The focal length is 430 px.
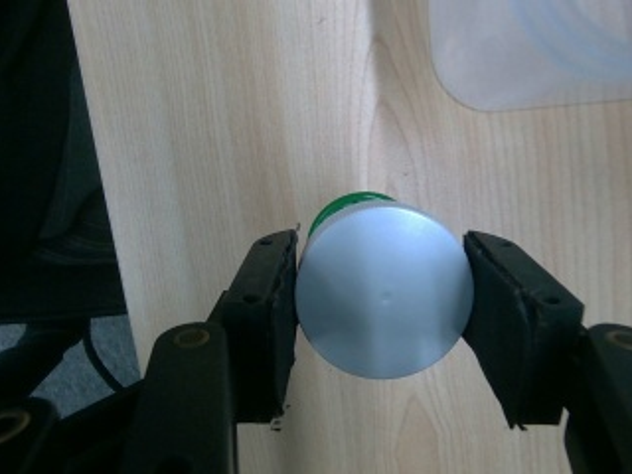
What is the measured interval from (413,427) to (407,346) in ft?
0.484

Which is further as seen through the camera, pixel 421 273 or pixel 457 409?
pixel 457 409

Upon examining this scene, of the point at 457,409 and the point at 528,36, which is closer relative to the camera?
the point at 528,36

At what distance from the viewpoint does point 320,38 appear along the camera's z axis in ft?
0.632

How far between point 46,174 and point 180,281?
0.146 m

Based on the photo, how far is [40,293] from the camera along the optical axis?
0.367 metres

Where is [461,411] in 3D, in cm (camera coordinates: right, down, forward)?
(7.4, 8.9, 21.5)

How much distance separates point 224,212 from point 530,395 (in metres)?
0.159

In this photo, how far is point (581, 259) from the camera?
0.668 ft

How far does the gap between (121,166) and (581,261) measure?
0.225 m

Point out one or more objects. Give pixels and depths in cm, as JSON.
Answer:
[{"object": "small round can", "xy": [384, 291], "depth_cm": 9.0}]

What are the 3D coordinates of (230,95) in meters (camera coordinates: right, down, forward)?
(-0.039, -0.064, 0.197)

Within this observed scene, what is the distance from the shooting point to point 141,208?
0.204 m

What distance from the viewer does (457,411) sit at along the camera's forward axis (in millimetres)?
215

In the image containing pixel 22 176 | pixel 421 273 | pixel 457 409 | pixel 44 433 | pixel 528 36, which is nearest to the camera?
pixel 44 433

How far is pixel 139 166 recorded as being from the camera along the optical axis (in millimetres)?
202

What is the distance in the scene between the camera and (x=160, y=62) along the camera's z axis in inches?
7.70

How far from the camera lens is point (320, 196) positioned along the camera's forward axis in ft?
0.662
